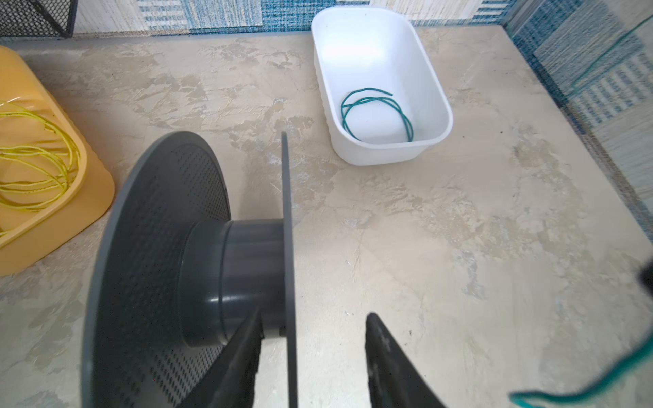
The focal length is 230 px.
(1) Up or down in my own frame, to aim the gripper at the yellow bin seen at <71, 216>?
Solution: Down
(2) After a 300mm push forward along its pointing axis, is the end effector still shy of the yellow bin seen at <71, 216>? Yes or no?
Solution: No
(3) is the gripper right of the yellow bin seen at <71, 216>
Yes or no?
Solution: Yes
